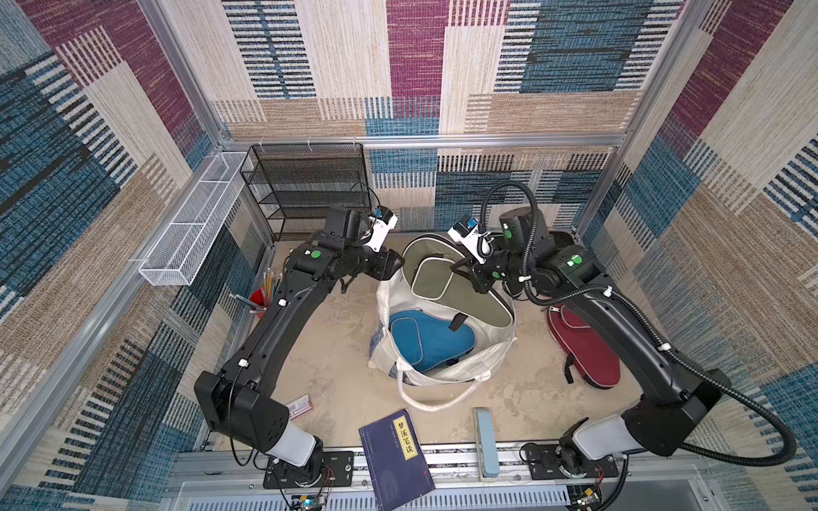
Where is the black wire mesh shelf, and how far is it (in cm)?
(288, 176), 107.5 cm
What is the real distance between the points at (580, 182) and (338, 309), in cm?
92.3
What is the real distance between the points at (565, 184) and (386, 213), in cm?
75.8
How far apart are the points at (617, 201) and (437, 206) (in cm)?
58.6
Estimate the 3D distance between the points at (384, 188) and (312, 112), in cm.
32.9
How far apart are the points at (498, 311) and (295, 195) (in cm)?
81.6
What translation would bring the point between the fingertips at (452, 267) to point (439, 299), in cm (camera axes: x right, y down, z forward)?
-2.2, 7.6, 6.7
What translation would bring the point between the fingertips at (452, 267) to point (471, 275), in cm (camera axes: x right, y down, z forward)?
2.2, 1.4, -10.3
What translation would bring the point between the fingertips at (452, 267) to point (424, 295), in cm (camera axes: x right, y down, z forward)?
-5.9, 6.8, 6.4
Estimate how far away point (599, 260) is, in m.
1.153
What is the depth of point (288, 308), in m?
0.476
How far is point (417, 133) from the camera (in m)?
0.961
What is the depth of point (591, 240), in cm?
119.7
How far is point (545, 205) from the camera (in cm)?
118.5
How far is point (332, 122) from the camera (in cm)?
92.5
